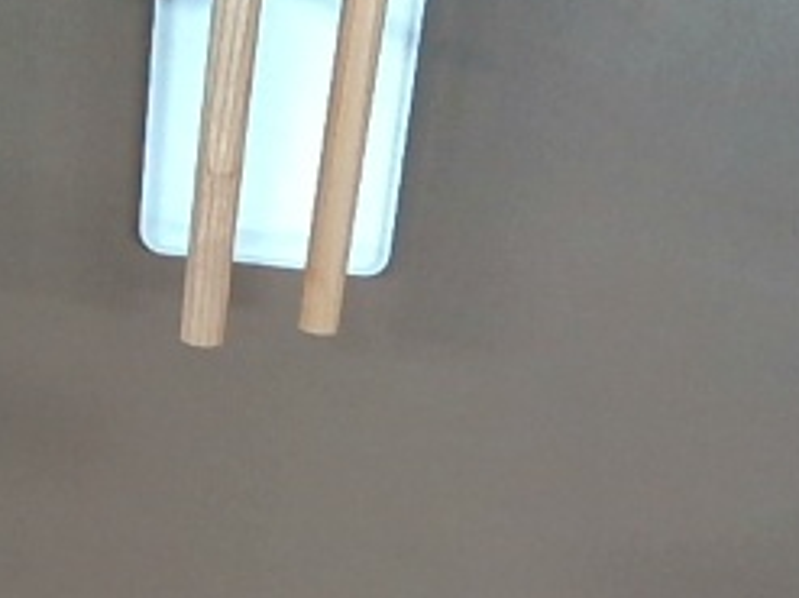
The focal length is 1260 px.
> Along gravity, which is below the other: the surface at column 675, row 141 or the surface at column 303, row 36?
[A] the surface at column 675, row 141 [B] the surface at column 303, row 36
A
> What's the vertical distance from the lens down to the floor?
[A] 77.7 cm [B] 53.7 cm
B
